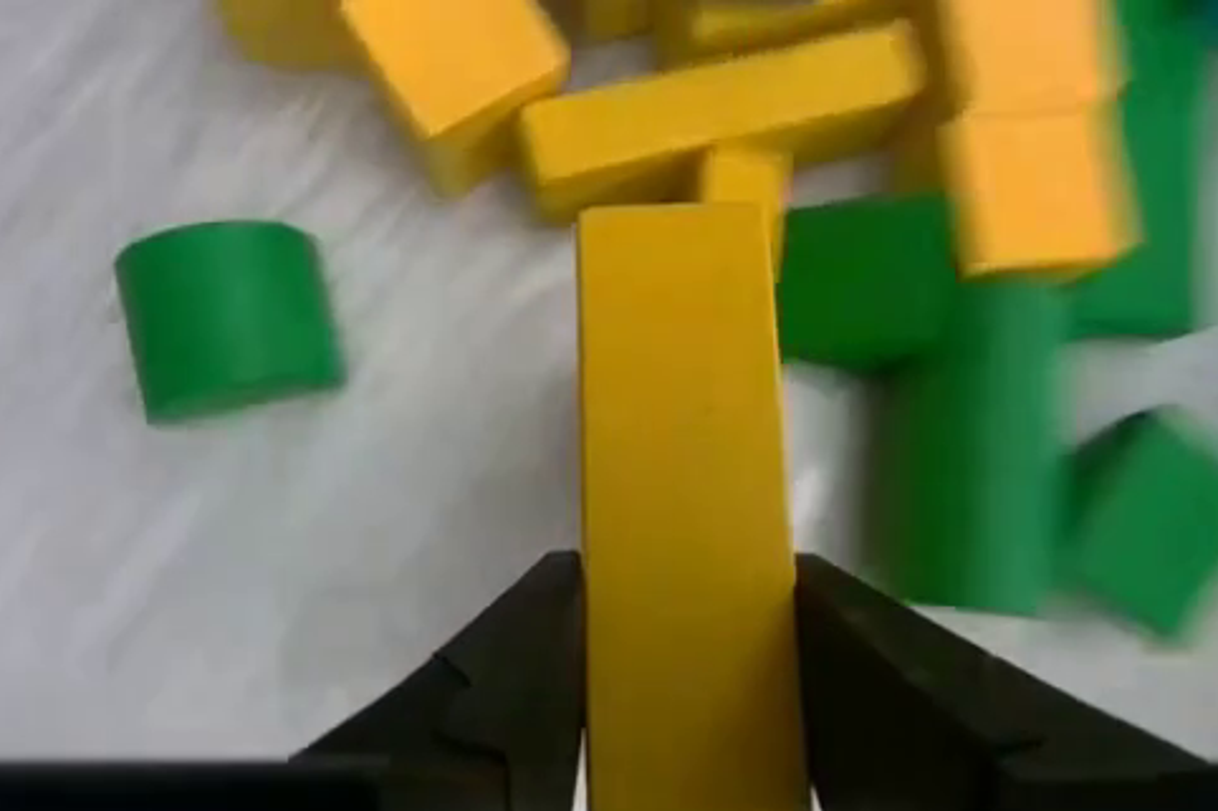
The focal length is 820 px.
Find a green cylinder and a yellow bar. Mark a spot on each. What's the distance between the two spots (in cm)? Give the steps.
Green cylinder: at (231, 314), depth: about 14.2 cm
Yellow bar: at (683, 433), depth: about 9.6 cm
Difference across the image: about 7.7 cm
Depth difference = 14.2 - 9.6 = 4.6 cm
Straight-line distance = sqrt(difference across the image^2 + depth difference^2) = sqrt(7.7^2 + 4.6^2) = 9.0 cm
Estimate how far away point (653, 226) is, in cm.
10.2
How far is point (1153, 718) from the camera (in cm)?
17.1
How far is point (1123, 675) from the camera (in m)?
0.171
